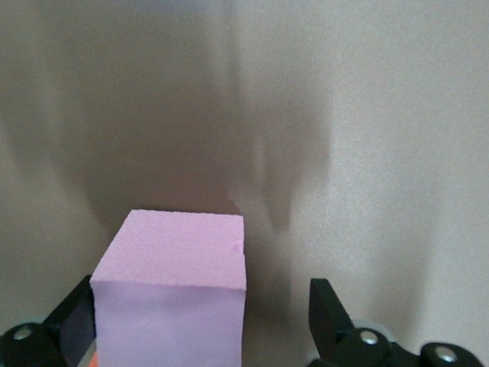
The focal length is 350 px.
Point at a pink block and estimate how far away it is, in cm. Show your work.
Location: (167, 281)
Endpoints: (94, 293), (244, 293)
Size in the image = 244 - 94 = 150 px
True size: about 5.6 cm
Depth = focal length * true size / size in the image = 350 * 5.6 / 150 = 13.1 cm
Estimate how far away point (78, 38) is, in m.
0.160
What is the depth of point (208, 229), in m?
0.166
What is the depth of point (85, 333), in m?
0.131
